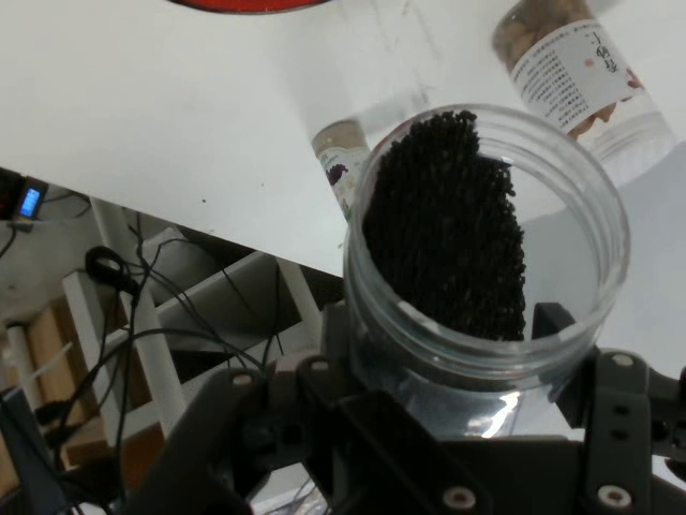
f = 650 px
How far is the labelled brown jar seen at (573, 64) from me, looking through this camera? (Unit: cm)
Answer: 38.9
